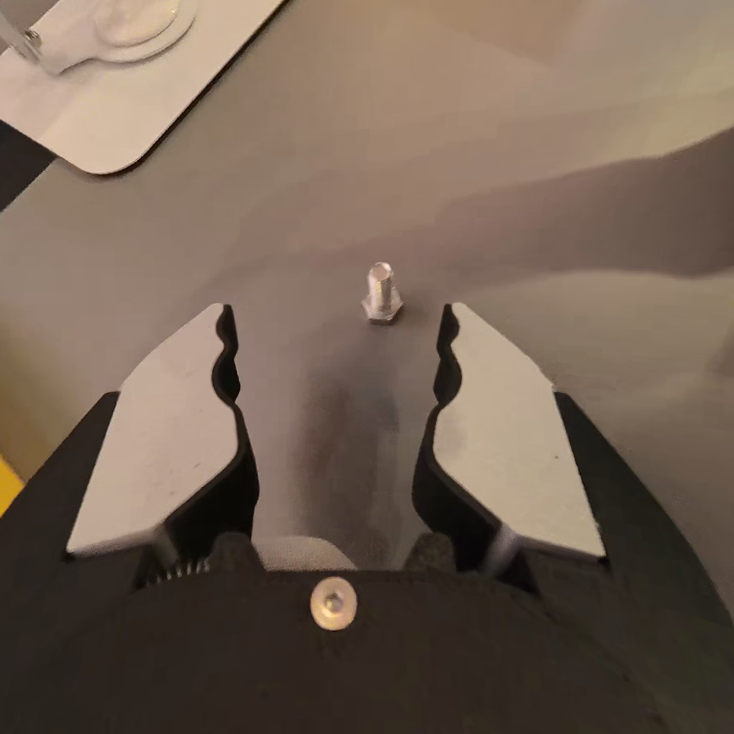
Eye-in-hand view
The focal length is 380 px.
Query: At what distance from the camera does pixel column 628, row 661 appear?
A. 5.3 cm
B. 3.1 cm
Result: A
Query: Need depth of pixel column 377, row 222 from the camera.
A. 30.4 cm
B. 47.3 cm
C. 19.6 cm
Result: C
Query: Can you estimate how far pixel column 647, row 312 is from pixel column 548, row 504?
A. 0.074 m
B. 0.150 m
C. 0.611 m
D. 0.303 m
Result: B
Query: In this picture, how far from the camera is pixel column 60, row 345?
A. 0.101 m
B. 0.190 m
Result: B
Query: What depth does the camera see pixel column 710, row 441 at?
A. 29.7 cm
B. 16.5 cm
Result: B
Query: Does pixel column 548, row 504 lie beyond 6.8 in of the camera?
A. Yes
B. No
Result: B
